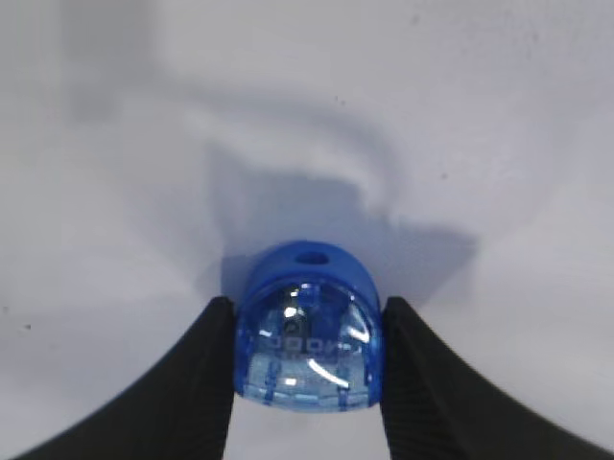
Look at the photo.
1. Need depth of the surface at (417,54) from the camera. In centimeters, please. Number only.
10
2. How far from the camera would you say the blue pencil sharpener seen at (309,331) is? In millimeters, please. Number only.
104
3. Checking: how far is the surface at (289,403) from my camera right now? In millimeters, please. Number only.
106
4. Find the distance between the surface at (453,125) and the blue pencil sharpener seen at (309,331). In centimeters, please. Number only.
6
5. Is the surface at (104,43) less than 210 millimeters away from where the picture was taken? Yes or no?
yes
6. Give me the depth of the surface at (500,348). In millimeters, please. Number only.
128
